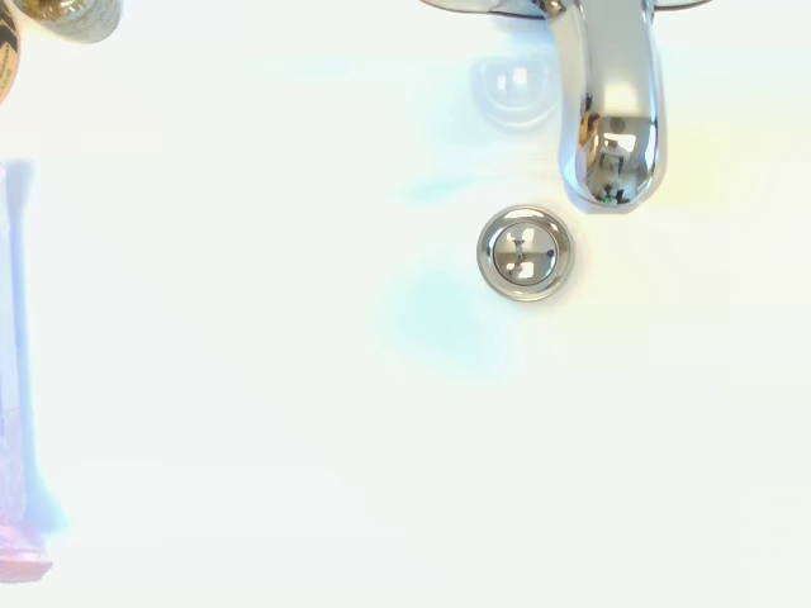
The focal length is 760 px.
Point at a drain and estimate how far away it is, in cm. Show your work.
Position in the image: (526, 253)
Edge pixels: (477, 253), (572, 253)
Size in pixels = 572 - 477 = 95 px
True size ≈ 6.1 cm
Distance from the camera = focal length × true size / size in pixels = 760 × 6.1 / 95 = 48.8 cm
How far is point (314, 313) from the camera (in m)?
0.500
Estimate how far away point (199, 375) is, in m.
0.499
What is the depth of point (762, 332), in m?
0.484
